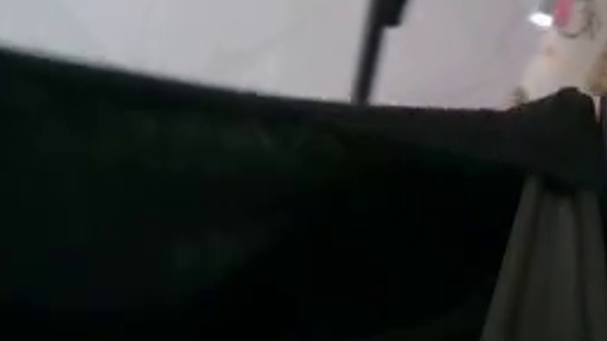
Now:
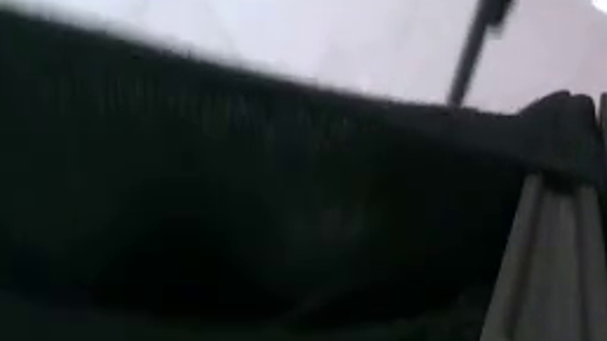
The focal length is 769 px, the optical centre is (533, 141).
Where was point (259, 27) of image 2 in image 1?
[131, 32]
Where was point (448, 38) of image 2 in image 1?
[347, 25]
